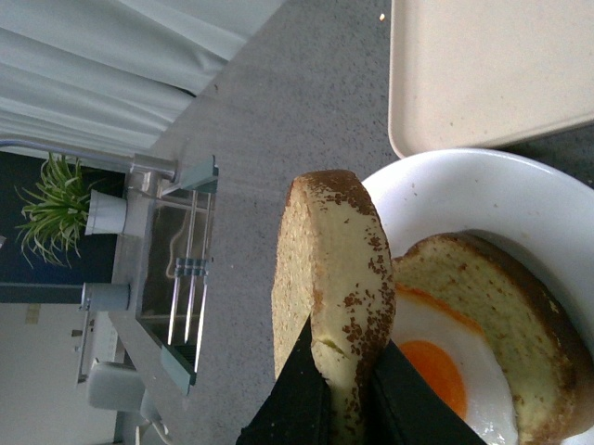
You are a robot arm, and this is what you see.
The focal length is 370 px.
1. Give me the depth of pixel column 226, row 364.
Approximately 47.2cm.
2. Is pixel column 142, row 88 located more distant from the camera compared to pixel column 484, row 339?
Yes.
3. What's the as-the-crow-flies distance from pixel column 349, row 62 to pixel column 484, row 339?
Approximately 25.2cm.
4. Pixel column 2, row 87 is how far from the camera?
Approximately 75.3cm.
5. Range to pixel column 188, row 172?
Approximately 73.2cm.
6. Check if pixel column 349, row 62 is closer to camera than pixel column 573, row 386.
No.
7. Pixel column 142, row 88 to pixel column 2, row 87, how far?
Approximately 30.2cm.
